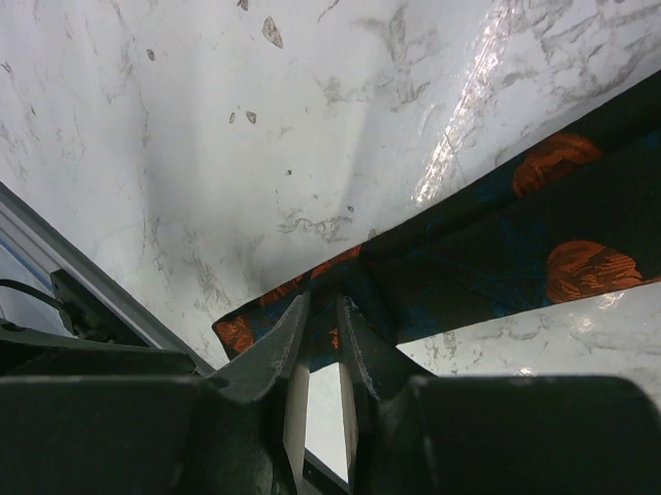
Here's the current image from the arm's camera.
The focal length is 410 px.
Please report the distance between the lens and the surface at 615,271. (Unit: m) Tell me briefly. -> Approximately 0.101 m.
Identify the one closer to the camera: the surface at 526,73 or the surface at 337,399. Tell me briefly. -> The surface at 526,73 is closer.
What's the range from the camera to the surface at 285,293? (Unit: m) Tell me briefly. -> About 0.186 m.
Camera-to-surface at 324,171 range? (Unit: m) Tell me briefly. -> Approximately 0.155 m.
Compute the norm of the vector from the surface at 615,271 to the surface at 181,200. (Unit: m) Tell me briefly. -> Just about 0.194 m.
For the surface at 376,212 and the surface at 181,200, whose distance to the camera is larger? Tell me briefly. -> The surface at 181,200, by depth.
